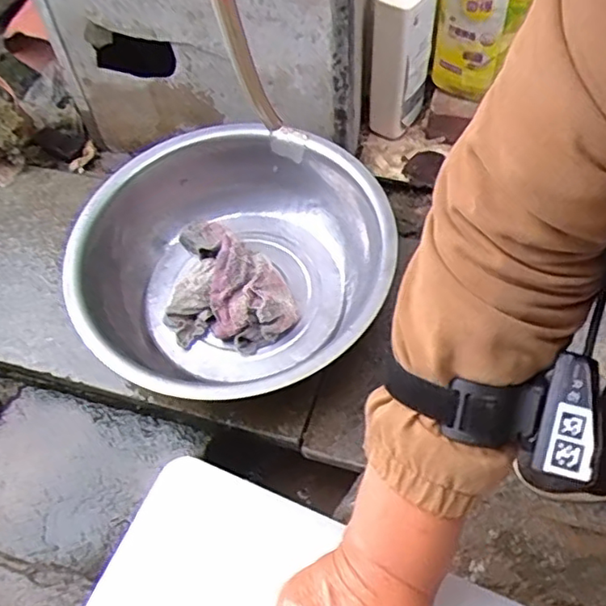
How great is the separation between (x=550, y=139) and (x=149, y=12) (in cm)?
66.2

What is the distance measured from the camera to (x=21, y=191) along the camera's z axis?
2.872 ft

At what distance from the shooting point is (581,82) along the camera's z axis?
0.251 m

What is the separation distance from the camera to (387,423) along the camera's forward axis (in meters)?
0.362

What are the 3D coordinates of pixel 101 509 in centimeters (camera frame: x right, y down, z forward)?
(-22.2, 22.8, 69.1)

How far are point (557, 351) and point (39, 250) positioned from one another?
0.687 m

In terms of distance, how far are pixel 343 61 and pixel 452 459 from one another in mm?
529

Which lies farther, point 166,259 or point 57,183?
point 57,183

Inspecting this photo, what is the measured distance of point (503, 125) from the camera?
285 mm

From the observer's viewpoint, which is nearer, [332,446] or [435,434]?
[435,434]

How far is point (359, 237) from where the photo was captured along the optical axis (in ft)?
2.441

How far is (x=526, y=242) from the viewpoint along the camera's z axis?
30.8cm

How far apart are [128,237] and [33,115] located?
1.232ft

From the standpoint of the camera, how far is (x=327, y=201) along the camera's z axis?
763mm

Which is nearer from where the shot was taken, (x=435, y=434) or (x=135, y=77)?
(x=435, y=434)

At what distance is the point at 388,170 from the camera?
0.842 meters

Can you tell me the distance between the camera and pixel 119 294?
73.9cm

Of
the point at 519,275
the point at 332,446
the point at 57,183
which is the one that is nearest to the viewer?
the point at 519,275

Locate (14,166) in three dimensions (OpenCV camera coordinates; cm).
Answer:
(-41.1, -19.4, 89.4)

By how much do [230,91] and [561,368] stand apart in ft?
2.020

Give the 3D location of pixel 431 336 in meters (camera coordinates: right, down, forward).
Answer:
(0.069, 0.018, 0.337)

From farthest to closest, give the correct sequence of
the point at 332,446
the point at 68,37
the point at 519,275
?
the point at 68,37 > the point at 332,446 > the point at 519,275

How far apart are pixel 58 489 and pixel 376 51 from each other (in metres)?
0.653
